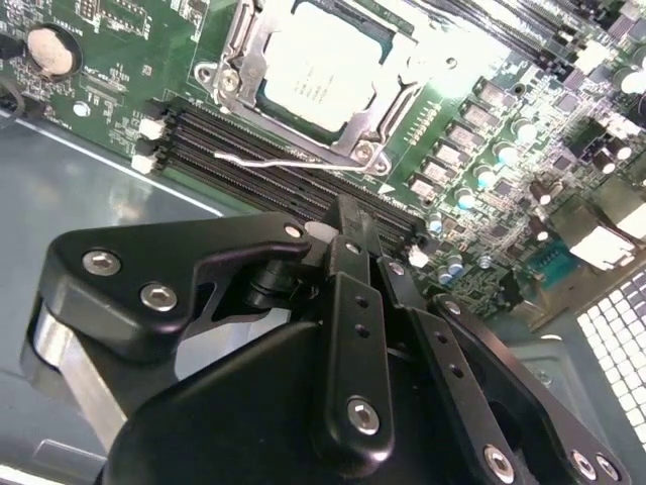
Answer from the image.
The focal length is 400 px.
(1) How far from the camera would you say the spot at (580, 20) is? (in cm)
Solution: approximately 15.0 cm
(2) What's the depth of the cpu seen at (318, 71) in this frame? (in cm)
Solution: approximately 17.1 cm
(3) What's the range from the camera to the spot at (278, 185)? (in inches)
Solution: approximately 8.4 in
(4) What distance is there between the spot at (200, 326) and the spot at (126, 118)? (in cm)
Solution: approximately 15.1 cm
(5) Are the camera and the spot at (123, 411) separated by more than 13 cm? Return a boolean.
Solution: false
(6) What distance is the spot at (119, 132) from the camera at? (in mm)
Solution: approximately 208 mm
